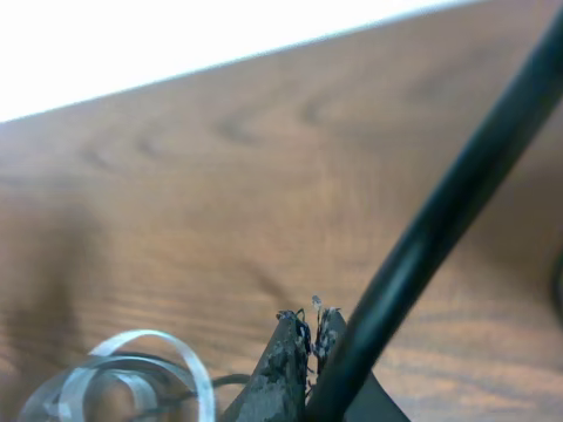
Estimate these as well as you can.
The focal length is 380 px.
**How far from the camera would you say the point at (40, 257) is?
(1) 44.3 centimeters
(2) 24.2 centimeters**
1

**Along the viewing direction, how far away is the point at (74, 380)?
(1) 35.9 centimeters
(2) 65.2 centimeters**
1

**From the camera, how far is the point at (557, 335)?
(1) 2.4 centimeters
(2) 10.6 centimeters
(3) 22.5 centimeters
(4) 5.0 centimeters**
3

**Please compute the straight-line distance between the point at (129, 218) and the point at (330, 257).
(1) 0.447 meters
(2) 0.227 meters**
2

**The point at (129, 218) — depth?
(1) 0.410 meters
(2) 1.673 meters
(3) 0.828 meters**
1

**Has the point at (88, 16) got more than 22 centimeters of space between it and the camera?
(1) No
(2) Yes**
2

